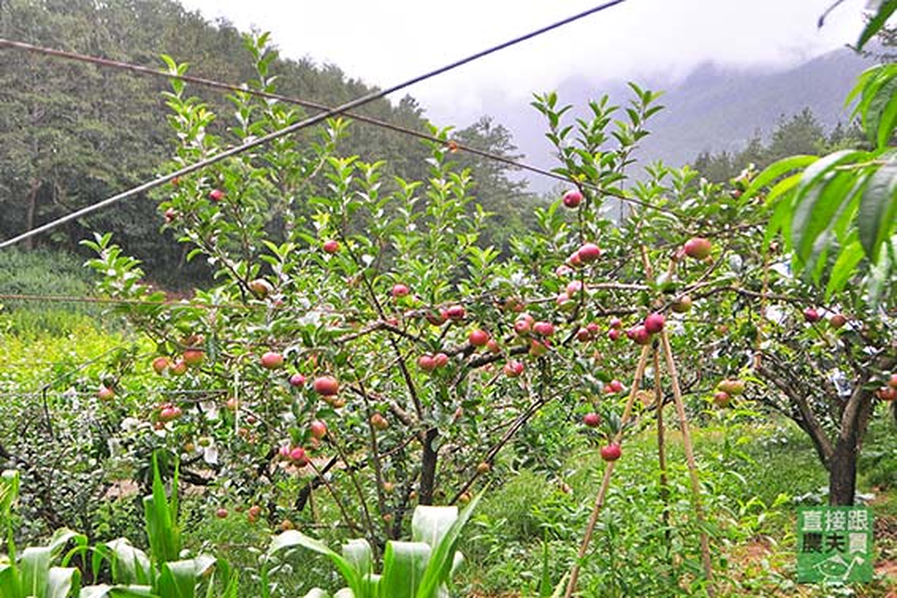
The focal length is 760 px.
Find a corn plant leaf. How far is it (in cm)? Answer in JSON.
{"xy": [317, 548], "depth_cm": 221.8}
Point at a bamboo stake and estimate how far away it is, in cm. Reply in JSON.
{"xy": [690, 462], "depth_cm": 252.3}
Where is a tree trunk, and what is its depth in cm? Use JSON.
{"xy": [848, 448], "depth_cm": 485.5}
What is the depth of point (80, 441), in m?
4.331
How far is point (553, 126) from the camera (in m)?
3.224
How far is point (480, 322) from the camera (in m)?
3.164
